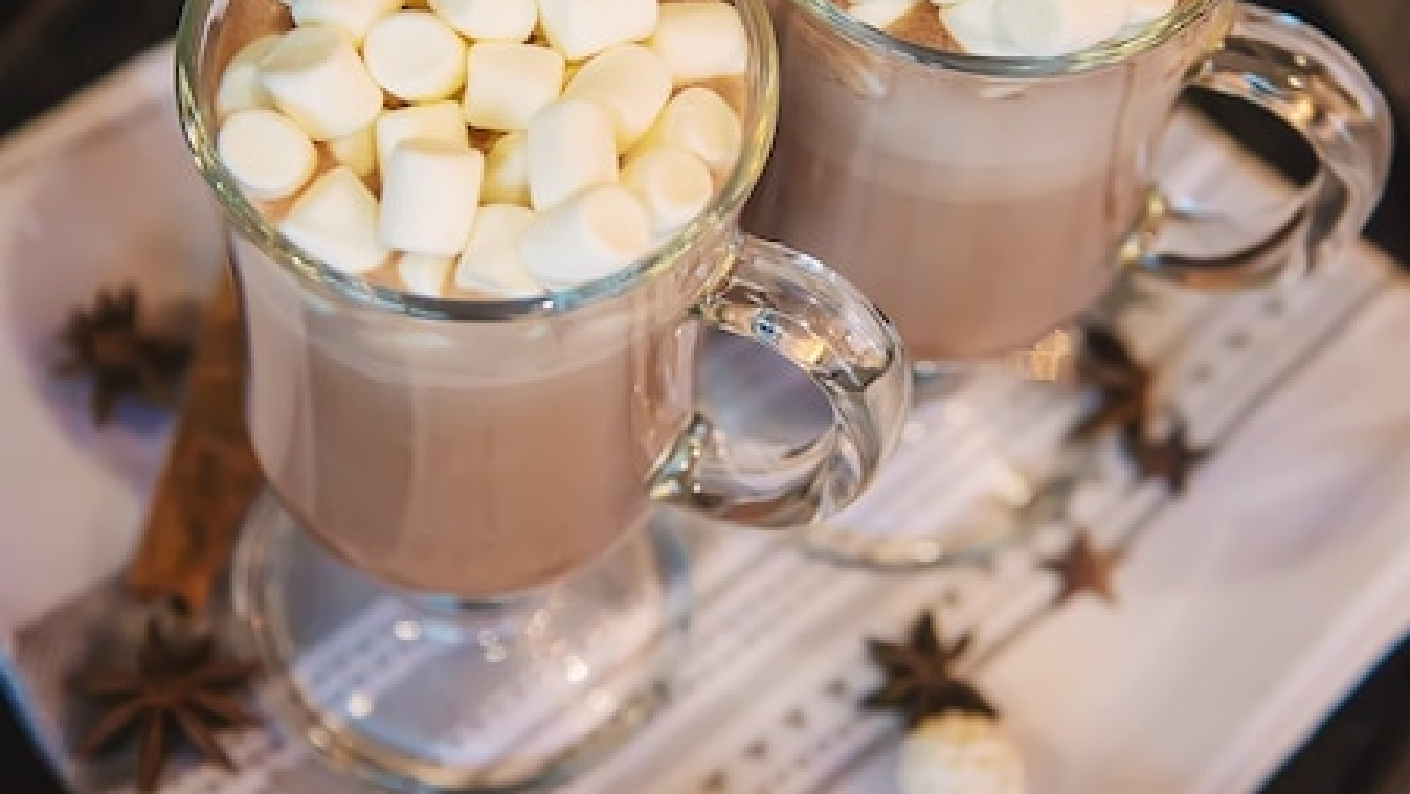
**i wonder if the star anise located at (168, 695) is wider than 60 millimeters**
No

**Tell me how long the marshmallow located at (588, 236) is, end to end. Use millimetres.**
17

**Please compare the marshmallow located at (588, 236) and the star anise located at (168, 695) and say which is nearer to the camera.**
marshmallow

